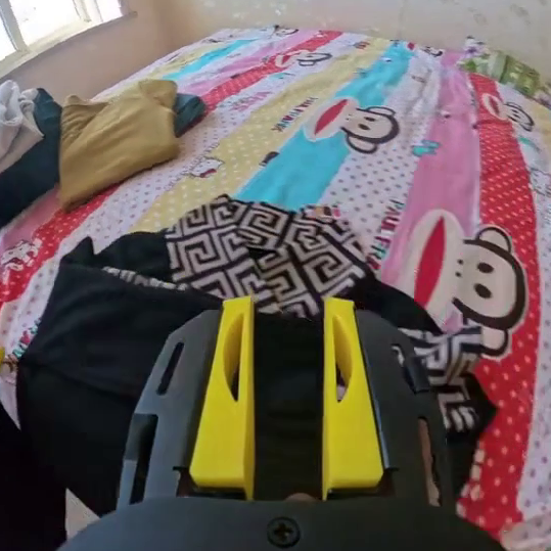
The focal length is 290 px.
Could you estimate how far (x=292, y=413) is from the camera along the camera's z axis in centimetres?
22.5

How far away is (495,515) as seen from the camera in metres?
0.146

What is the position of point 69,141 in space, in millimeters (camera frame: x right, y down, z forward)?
(-431, -293, 484)

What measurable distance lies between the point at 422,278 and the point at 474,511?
0.253 meters

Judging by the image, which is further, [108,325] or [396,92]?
[396,92]

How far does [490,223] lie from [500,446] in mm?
308

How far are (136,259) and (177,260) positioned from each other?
2.22 inches

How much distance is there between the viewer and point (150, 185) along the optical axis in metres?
0.449

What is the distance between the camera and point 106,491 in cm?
18.8

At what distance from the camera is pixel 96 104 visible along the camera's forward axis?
0.537 meters

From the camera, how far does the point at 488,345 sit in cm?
25.0

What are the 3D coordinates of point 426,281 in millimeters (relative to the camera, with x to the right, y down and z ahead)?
(177, 4, 309)

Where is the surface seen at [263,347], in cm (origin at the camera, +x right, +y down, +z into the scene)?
(-1.2, 6.5, 25.6)

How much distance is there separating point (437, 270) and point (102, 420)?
400mm

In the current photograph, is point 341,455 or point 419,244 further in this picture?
point 419,244

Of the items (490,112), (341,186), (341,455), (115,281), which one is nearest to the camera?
(341,455)

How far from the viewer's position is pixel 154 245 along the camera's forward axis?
13.12 inches

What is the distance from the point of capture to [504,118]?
1.849ft

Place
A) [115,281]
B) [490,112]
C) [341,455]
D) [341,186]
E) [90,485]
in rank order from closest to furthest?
[341,455] < [90,485] < [115,281] < [341,186] < [490,112]

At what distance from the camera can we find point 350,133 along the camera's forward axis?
48.9 cm

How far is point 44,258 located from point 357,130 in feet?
1.927

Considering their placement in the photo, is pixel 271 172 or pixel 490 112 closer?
pixel 271 172

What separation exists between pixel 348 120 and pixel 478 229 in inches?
12.85
